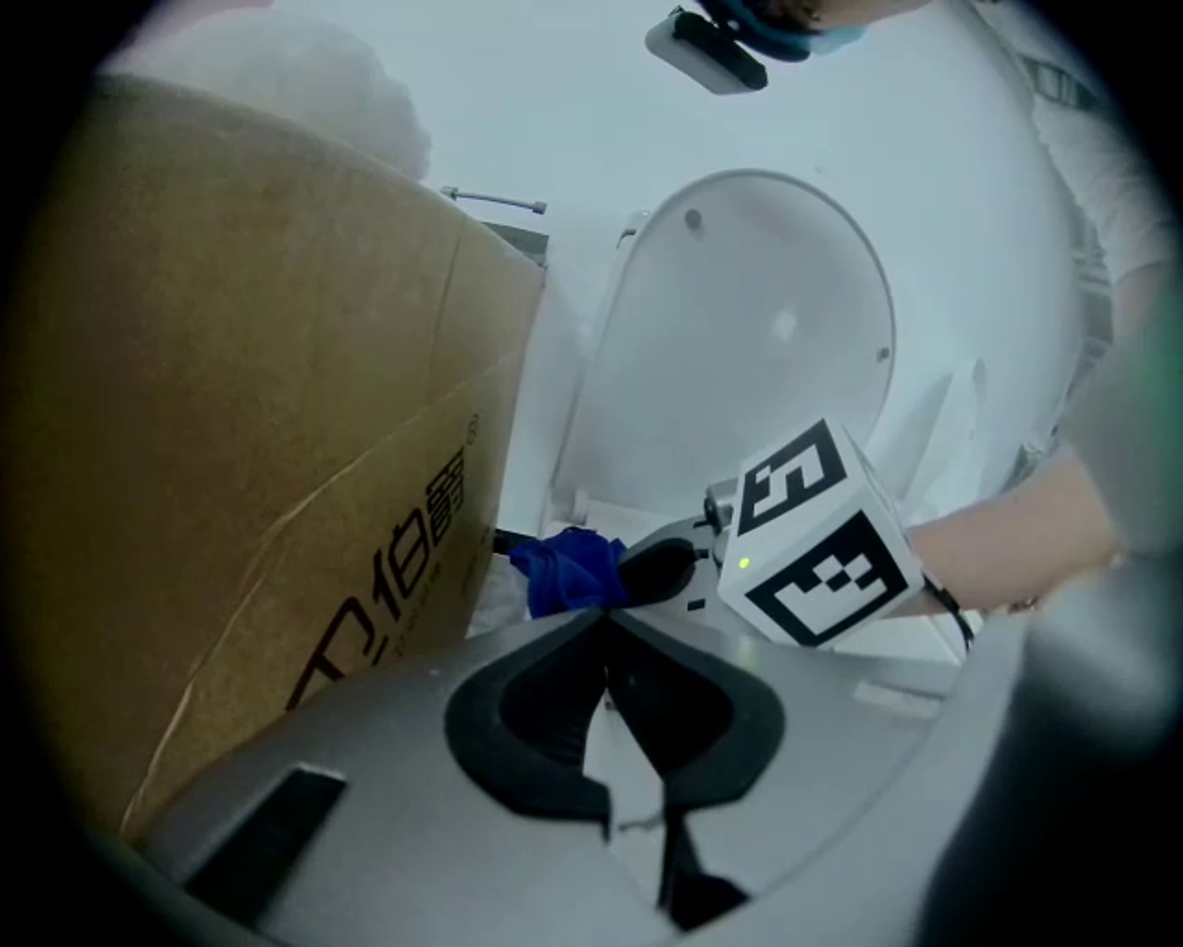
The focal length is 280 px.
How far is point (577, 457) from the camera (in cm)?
28.7
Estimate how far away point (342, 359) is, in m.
0.087
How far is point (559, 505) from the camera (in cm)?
31.1
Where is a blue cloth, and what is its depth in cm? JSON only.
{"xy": [568, 570], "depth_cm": 17.9}
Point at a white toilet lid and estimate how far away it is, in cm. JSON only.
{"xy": [749, 324], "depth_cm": 22.8}
